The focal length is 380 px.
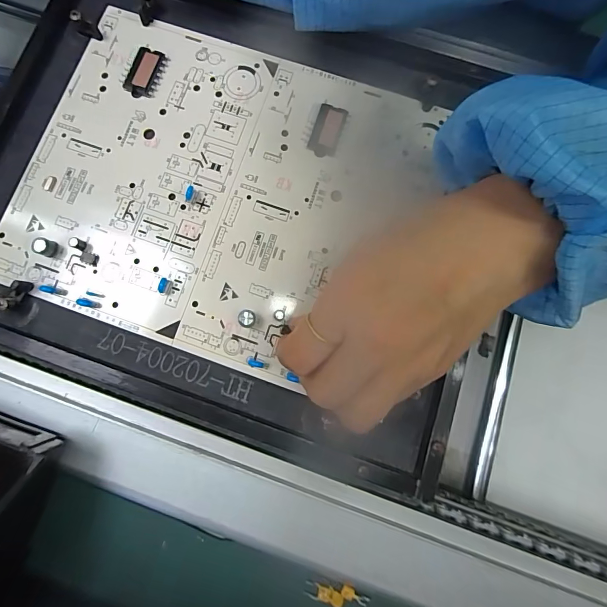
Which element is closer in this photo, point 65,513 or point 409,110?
point 65,513

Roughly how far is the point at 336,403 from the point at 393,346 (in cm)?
4.0

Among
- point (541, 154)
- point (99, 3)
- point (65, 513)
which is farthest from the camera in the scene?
point (99, 3)

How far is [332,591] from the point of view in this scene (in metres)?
0.230

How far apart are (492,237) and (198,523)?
21.0cm

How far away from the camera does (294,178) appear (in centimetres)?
24.4

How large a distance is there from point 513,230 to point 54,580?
292mm

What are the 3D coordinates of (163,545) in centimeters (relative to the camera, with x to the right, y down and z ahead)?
(-7.9, 13.1, 22.1)

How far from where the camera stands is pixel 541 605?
0.807 feet

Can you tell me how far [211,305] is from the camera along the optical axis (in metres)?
0.232

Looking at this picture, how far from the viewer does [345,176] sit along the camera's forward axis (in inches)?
9.71

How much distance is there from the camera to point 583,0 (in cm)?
23.2

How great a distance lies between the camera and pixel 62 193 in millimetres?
222

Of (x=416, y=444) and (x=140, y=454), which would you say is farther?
(x=416, y=444)

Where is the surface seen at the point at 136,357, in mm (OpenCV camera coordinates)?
(-101, 31, 224)

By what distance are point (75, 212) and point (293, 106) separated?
16.0cm

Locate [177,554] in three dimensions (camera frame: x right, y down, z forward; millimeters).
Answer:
(-71, 136, 224)

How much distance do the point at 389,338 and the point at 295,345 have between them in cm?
4.3

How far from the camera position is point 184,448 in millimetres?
224

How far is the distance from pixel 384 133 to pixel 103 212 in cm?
19.3

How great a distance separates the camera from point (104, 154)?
0.228 metres

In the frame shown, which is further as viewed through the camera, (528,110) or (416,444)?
(416,444)

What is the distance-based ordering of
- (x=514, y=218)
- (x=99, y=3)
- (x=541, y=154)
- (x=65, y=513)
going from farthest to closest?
(x=99, y=3), (x=65, y=513), (x=514, y=218), (x=541, y=154)
